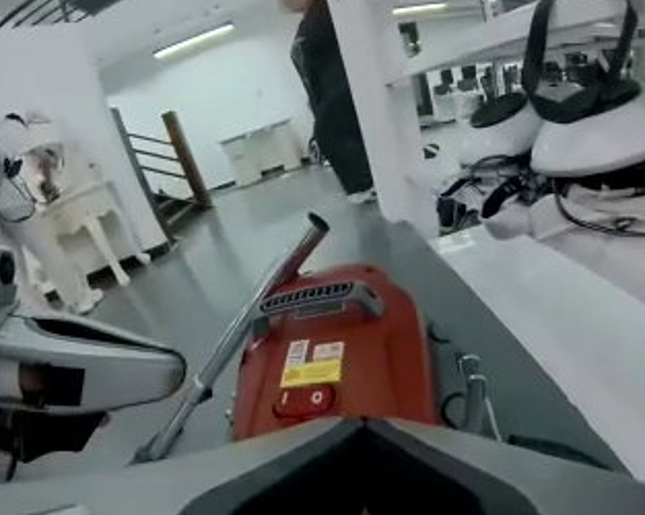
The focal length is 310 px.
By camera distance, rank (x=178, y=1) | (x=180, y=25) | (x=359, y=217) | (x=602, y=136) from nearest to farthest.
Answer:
(x=602, y=136), (x=359, y=217), (x=178, y=1), (x=180, y=25)

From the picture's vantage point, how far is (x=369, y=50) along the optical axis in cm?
120.5

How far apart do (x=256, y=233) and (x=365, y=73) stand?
4.578 feet

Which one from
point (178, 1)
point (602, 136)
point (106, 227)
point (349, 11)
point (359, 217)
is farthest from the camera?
point (178, 1)

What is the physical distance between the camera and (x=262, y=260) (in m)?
1.796

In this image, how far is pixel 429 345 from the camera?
1.061 ft

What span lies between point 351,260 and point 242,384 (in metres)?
1.106

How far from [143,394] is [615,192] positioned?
2.210 ft

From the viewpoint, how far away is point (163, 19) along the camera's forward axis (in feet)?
10.645

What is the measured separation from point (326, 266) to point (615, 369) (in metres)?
1.153

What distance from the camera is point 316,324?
0.326m

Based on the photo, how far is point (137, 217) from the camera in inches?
97.49

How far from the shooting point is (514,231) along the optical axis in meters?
0.559

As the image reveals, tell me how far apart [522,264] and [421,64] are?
0.843m

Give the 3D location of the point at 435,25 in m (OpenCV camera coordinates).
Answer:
(1.860, -4.091, 4.486)

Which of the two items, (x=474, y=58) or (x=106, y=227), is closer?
(x=474, y=58)

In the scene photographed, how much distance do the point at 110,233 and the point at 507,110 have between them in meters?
2.747

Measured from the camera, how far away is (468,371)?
12.22 inches

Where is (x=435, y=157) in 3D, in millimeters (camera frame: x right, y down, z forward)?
(498, -452, 1296)

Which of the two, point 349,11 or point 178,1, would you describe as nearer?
point 349,11

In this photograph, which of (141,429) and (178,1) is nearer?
(141,429)

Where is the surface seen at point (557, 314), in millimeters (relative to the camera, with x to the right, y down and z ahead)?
(735, 181, 809)

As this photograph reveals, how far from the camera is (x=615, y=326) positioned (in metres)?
0.672
